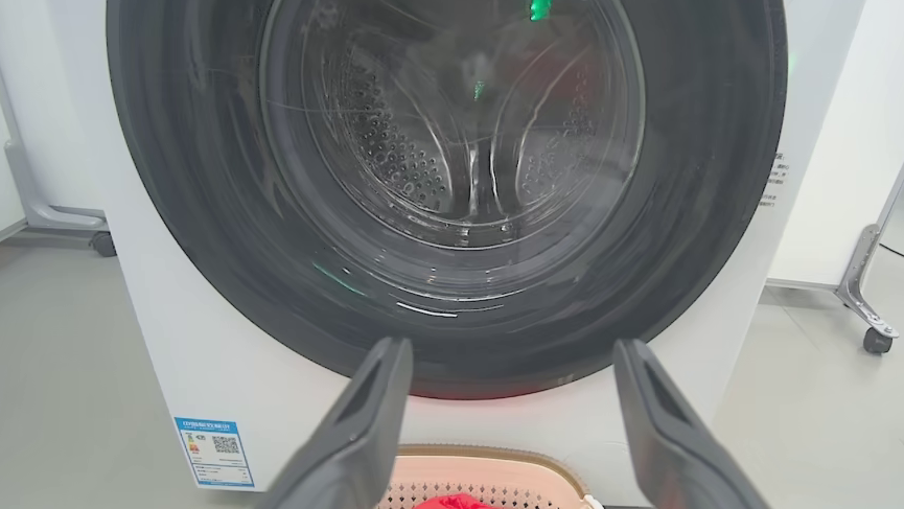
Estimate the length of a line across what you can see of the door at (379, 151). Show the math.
True span ≈ 45.7 cm
Opposite edges: (130, 151), (773, 151)
Span in pixels = 773 − 130 = 643 px
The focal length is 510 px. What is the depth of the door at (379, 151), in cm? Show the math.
Depth = focal length × true span / span in pixels = 510 × 45.7 / 643 = 36.2 cm
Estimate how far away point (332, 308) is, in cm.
43.8
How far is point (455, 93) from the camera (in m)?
0.420
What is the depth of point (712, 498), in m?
0.067
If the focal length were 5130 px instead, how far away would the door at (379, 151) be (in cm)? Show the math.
Depth = focal length × true span / span in pixels = 5130 × 45.7 / 643 = 364.6 cm
